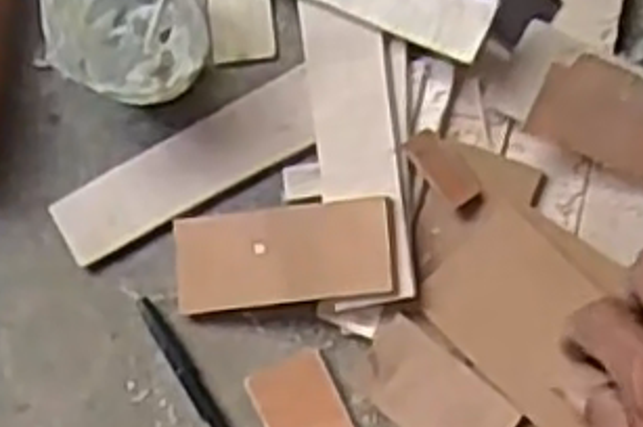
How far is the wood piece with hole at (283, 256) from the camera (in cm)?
55.9
